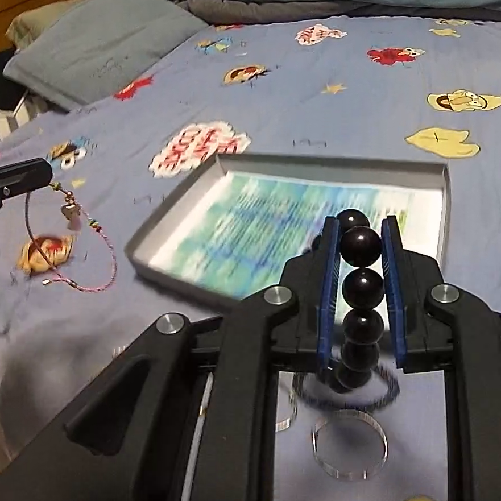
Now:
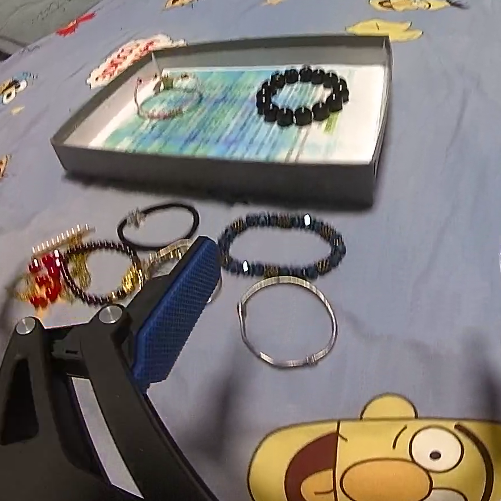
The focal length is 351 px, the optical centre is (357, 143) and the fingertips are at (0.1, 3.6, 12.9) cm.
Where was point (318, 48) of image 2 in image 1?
[379, 170]
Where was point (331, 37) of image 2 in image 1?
[392, 162]
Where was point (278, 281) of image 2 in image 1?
[343, 416]
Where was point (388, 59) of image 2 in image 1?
[446, 188]
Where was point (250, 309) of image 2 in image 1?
[321, 435]
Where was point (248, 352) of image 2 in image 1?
[320, 467]
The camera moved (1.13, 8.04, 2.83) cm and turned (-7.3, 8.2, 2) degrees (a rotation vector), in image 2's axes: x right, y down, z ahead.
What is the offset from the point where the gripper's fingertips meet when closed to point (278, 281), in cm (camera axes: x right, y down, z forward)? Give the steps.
In image 1: (343, 416)
Lens distortion: too large to triangulate
Depth by eye: about 16.8 cm
Right of the camera: about -4.1 cm
Down from the camera: about 7.1 cm
Offset = (right, down, depth) - fingertips = (-4.1, 7.1, 16.8) - (0.1, 3.6, 12.9) = (-4.2, 3.5, 3.9) cm
Between the fingers? no
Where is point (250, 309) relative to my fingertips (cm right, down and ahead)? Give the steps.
In image 1: (321, 435)
Lens distortion: too large to triangulate
Depth by eye: about 15.6 cm
Right of the camera: about -5.4 cm
Down from the camera: about 8.3 cm
Offset = (right, down, depth) - fingertips = (-5.4, 8.3, 15.6) - (0.1, 3.6, 12.9) = (-5.5, 4.7, 2.7) cm
Between the fingers? no
